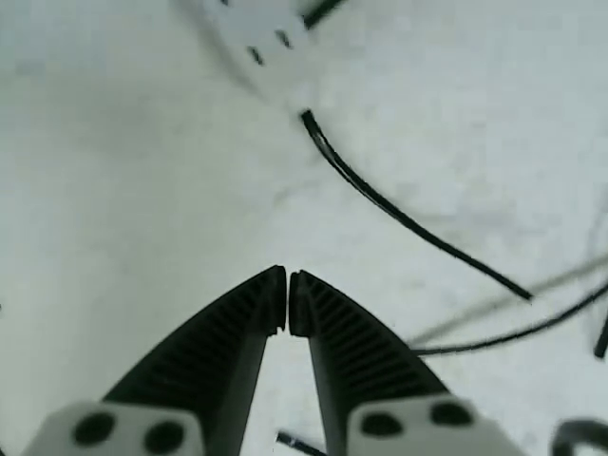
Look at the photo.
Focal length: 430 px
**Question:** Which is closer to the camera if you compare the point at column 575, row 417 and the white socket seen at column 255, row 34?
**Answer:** the white socket seen at column 255, row 34

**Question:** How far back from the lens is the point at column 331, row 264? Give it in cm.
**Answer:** Approximately 21.5 cm.

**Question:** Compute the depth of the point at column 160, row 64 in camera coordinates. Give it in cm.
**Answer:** Around 18.7 cm.

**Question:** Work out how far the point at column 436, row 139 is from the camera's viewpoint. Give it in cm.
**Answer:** Roughly 19.8 cm from the viewpoint.

